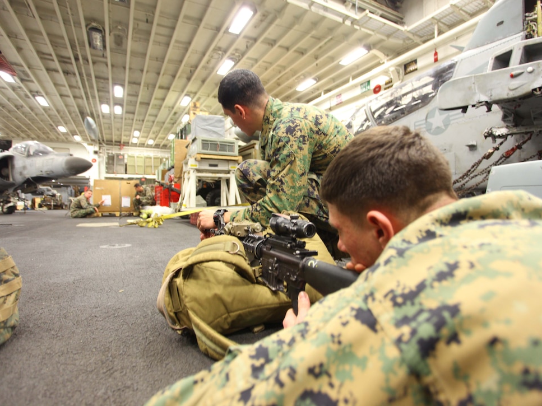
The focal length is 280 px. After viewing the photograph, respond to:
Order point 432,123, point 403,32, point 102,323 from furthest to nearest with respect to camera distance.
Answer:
point 403,32
point 432,123
point 102,323

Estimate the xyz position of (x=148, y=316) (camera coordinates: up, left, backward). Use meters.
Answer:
(-0.55, 0.59, -1.38)

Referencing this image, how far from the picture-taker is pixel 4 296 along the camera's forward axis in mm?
1080

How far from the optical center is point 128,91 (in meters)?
10.2

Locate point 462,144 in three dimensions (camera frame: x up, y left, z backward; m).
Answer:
(0.52, -1.71, -2.48)

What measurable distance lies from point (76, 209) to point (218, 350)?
9086mm

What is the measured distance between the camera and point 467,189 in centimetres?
258

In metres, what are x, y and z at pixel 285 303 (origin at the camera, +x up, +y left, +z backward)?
(-0.43, -0.06, -1.21)

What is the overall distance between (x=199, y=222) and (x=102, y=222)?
5881 millimetres

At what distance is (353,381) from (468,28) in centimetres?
642

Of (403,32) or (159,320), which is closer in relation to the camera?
(159,320)

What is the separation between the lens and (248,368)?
40 centimetres

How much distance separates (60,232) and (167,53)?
5.21m

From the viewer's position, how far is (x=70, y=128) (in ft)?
49.4

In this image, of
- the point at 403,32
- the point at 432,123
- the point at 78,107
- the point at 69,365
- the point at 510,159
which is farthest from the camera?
the point at 78,107

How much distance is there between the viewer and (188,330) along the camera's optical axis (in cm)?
119

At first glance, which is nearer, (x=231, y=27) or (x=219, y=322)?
(x=219, y=322)

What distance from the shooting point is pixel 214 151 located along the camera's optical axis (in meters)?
5.22

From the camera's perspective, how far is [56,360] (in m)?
1.02

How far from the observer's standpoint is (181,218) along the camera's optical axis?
7.84 meters

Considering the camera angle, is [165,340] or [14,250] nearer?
[165,340]

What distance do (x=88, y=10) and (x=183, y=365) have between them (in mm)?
7391

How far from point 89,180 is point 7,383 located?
18629mm
